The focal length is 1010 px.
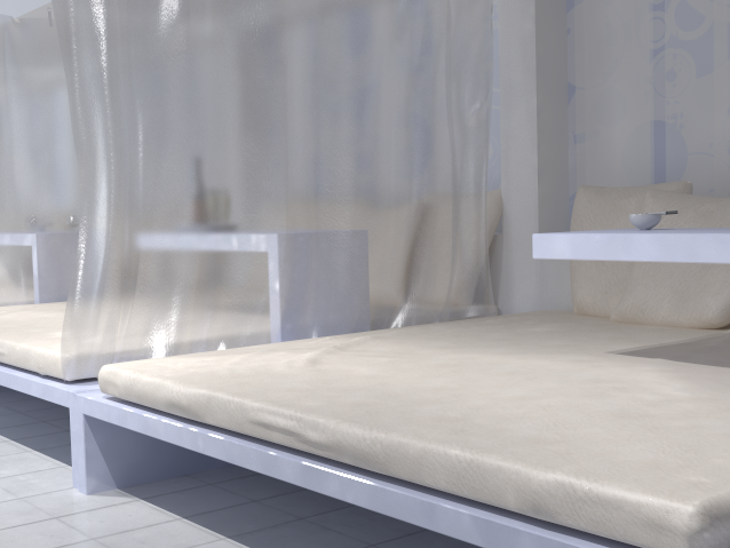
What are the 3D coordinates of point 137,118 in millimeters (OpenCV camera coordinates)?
(-710, -486, 3142)

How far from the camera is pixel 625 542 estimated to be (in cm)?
154

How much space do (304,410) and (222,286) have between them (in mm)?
1265

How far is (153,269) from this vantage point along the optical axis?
319 cm

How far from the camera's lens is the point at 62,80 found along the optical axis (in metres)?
5.25

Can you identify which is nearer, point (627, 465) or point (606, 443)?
point (627, 465)

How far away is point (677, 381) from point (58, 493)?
1.81 metres

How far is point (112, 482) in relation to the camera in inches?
120

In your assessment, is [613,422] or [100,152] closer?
[613,422]

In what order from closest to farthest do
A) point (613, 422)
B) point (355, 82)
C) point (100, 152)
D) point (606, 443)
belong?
point (606, 443), point (613, 422), point (100, 152), point (355, 82)

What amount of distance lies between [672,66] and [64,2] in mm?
2272

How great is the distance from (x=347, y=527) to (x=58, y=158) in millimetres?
3271

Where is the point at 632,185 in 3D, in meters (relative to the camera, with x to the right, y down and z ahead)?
(1.06, -0.35, 4.10)

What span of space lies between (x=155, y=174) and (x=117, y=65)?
0.36 metres

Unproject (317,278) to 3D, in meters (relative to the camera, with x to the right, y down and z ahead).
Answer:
(-0.17, 0.02, 3.64)

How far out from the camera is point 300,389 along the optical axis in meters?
2.42

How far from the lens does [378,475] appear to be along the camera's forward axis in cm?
201

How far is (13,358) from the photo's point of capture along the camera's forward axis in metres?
3.47

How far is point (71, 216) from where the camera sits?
5.30 m

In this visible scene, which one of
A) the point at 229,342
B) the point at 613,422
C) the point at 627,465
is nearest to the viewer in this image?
the point at 627,465

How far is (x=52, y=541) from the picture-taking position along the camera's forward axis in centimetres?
256

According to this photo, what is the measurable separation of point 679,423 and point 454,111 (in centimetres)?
235
